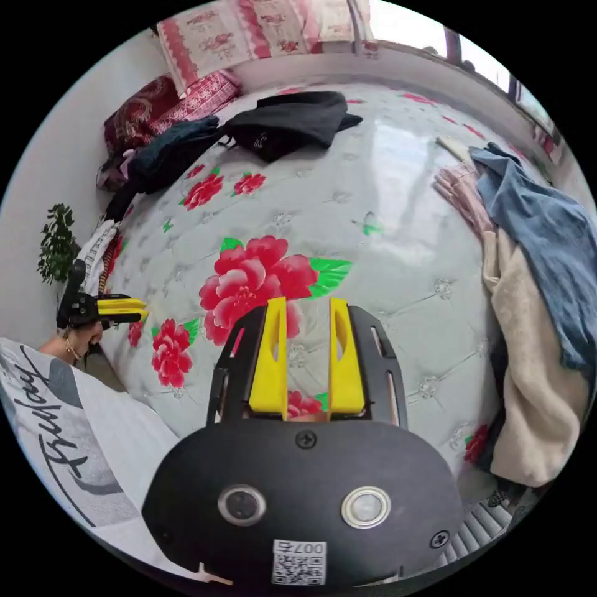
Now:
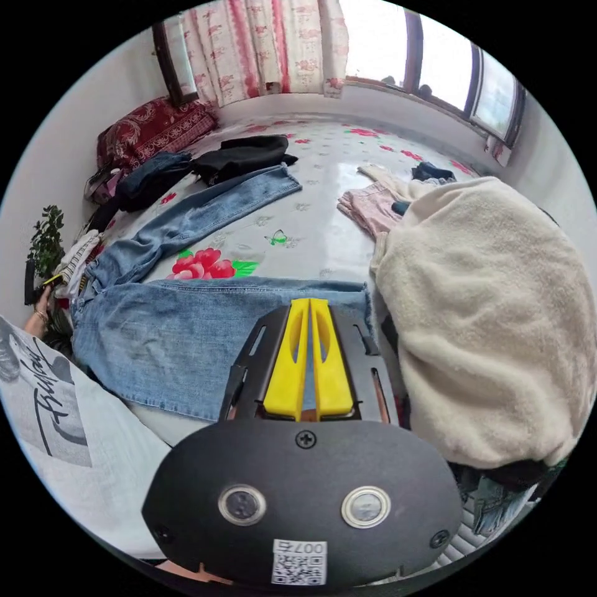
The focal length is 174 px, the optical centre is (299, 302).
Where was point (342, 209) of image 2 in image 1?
[442, 191]
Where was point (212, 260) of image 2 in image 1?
[276, 255]
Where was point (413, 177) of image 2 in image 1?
[490, 159]
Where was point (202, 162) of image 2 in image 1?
[239, 121]
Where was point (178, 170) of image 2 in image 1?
[205, 138]
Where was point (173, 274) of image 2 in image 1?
[217, 275]
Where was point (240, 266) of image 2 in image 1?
[324, 266]
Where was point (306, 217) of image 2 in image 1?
[401, 197]
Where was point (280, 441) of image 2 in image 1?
on the gripper
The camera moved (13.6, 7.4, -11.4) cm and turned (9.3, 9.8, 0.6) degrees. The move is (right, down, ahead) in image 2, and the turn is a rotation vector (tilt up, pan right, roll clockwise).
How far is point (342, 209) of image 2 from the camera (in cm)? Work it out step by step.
Same point in image 1: (442, 191)
Lens distortion: too large to triangulate
Estimated depth ≈ 47.3 cm
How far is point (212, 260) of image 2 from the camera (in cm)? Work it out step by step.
Same point in image 1: (276, 255)
Lens distortion: too large to triangulate
Estimated depth ≈ 41.7 cm
